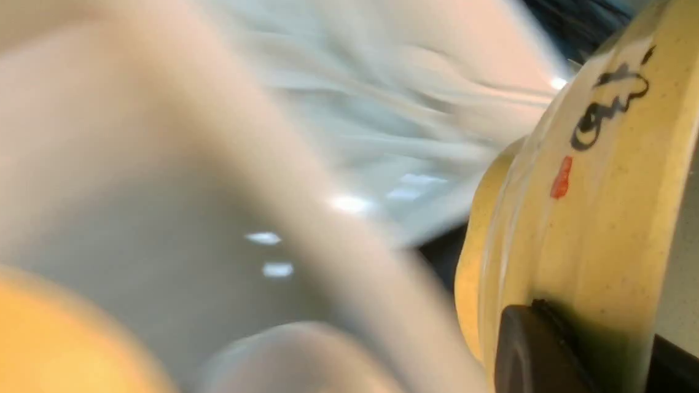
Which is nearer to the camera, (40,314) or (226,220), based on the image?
(40,314)

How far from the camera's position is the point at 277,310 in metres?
0.408

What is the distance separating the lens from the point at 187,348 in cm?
39.2

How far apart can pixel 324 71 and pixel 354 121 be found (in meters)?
0.049

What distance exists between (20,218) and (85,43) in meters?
0.148

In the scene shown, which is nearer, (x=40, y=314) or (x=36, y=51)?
(x=40, y=314)

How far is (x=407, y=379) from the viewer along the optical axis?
14.38 inches

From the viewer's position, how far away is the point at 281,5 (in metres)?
0.455

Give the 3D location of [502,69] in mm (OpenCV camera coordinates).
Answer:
(123, -102, 450)

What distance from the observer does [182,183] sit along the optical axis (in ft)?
1.422

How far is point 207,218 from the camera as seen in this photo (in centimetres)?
42.8

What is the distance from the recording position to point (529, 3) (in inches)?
18.69

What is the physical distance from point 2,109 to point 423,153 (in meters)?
0.321

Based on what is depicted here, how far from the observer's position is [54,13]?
42.8 cm

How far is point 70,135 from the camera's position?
42.6cm

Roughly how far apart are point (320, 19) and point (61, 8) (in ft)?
0.653

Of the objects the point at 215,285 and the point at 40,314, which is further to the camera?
the point at 215,285

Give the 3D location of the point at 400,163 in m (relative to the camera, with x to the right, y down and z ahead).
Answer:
(0.039, -0.026, 0.432)

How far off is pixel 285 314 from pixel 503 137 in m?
0.217

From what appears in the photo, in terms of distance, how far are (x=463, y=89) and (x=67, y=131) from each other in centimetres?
31.7

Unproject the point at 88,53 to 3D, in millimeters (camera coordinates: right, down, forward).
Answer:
(-208, -114, 446)
